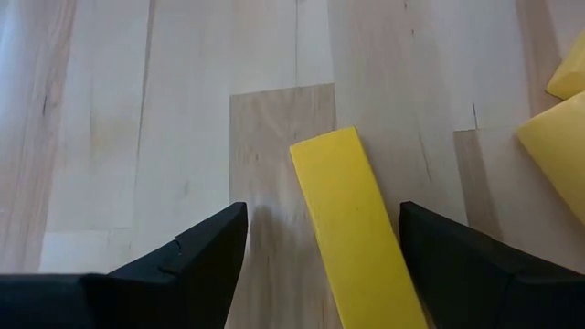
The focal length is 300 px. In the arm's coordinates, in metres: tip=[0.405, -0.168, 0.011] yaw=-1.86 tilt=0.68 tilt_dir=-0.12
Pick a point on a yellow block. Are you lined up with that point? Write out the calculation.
Yellow block: pixel (355, 228)
Where the gripper would land if it went straight down: (322, 218)
Error right in the picture ≈ 0.011 m
Error up in the picture ≈ -0.006 m
Picture right, in the arm's axes = (cos(yaw), sin(yaw)) = (cos(-1.86), sin(-1.86)) = (-0.285, -0.958)
Picture up, in the arm's axes = (-sin(yaw), cos(yaw)) = (0.958, -0.285)
Move = error right × picture right + error up × picture up = 0.011 × (-0.285, -0.958) + (-0.006) × (0.958, -0.285) = (-0.009, -0.009) m
New position = tip + move = (0.405, -0.168) + (-0.009, -0.009) = (0.396, -0.177) m
Distance to move = √((-0.009)² + (-0.009)²) = 0.013 m
Lined up (within 0.02 m)? 0.013 < 0.02, so yes
